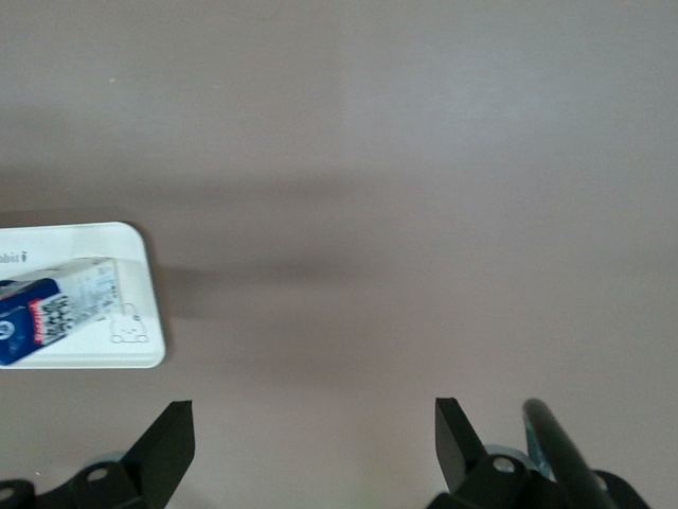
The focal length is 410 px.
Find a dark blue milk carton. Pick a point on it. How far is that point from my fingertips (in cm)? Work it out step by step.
Where the fingertips would meet: pixel (314, 405), depth ~ 16.4 cm
Dark blue milk carton: pixel (48, 302), depth ~ 45.8 cm
Forward = object depth - fingertip depth = 45.8 - 16.4 = 29.4 cm
Right of the fingertips ~ -32.1 cm
Down from the fingertips ~ -0.7 cm
Straight-line distance = sqrt(forward**2 + right**2 + down**2) = sqrt(29.4**2 + (-32.1)**2 + (-0.7)**2) = 43.5 cm
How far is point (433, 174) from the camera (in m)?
0.49
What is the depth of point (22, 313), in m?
0.42
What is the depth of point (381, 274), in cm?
53.4
